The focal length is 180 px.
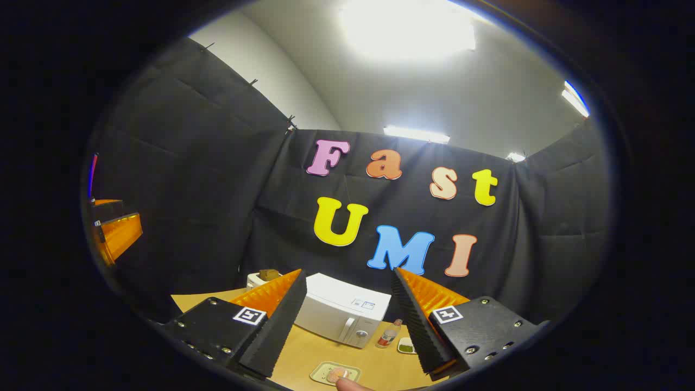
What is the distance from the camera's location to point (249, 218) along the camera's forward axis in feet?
3.630

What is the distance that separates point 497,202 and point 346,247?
1.067m

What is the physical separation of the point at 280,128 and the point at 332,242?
1.075 metres

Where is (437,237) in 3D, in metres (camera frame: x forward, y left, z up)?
(0.905, -0.524, -0.250)

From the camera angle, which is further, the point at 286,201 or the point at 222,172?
the point at 286,201

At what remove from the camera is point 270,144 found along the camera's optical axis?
1177 millimetres

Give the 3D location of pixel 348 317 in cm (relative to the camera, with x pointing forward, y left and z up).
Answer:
(46.8, -0.2, -45.3)

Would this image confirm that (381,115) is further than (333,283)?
Yes

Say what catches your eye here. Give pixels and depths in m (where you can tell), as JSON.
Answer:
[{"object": "microwave", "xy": [343, 315], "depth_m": 0.476}, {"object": "desk", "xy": [303, 353]}]

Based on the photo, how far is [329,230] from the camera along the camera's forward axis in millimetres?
1033

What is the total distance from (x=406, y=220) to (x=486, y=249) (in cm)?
58.2

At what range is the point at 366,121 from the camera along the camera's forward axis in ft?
8.942

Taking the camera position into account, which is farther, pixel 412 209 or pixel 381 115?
pixel 381 115

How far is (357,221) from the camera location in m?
1.029

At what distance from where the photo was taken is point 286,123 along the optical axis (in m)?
1.282

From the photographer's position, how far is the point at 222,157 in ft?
2.816

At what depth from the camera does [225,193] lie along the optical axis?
0.920 metres

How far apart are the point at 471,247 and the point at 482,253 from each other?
99 millimetres
